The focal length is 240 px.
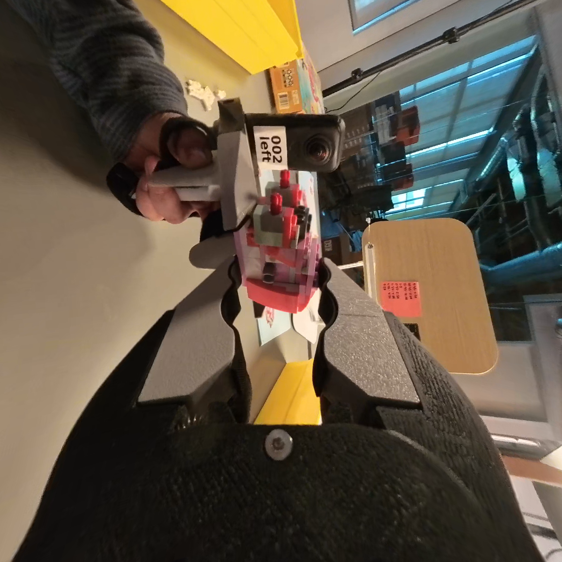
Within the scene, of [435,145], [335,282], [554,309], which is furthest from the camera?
[435,145]

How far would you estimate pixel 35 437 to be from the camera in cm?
14.9

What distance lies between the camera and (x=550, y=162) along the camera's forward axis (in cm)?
282.6

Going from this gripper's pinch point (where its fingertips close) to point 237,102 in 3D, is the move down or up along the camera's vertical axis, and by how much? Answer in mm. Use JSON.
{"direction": "up", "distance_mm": 92}

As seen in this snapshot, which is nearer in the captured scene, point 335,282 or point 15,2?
point 335,282

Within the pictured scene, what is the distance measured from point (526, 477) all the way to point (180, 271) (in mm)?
3305

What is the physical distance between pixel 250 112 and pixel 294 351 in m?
0.482

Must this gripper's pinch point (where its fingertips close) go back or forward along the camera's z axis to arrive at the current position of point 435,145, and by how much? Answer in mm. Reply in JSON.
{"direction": "forward", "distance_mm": 4436}

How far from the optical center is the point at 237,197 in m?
0.101

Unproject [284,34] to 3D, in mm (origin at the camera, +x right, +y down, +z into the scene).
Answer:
(5, -372, 355)

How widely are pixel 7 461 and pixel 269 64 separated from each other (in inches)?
23.48

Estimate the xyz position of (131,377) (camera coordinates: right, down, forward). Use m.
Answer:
(-0.043, 0.028, 0.068)

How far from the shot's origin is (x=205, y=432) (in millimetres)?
52

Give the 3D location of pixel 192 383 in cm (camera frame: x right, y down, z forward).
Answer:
(-2.5, 2.9, 6.6)

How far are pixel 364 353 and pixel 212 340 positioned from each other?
0.164ft

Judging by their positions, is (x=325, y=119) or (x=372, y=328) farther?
(x=325, y=119)

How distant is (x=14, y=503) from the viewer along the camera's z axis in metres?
0.138

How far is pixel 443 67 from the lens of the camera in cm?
283.8

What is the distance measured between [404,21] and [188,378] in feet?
13.709

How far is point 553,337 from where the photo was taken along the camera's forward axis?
287.0 cm

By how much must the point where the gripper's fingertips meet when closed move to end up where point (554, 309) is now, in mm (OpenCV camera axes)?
(3202, 348, 2609)

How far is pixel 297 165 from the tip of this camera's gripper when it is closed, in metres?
0.121

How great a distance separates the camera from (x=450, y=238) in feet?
1.766

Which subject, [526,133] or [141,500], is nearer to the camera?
[141,500]

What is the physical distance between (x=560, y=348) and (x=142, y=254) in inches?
175.38

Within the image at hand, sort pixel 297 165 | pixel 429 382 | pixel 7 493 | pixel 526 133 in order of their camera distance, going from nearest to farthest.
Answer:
pixel 429 382
pixel 7 493
pixel 297 165
pixel 526 133

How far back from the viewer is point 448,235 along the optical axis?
541mm
